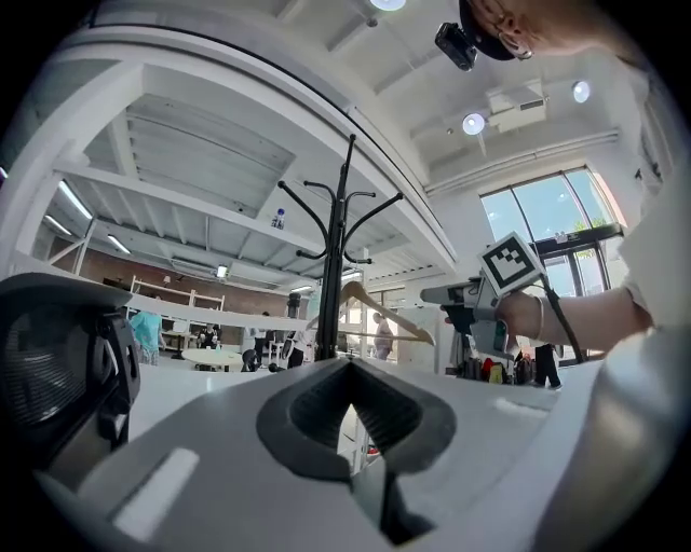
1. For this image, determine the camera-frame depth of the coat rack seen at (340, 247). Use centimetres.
roughly 44.7 cm
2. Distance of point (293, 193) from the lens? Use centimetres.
roughly 41.1 cm
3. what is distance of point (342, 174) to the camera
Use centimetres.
roughly 49.9 cm
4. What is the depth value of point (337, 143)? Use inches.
roughly 41.9 in
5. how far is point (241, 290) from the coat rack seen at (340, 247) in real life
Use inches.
roughly 180.4 in
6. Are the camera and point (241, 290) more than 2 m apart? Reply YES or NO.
YES
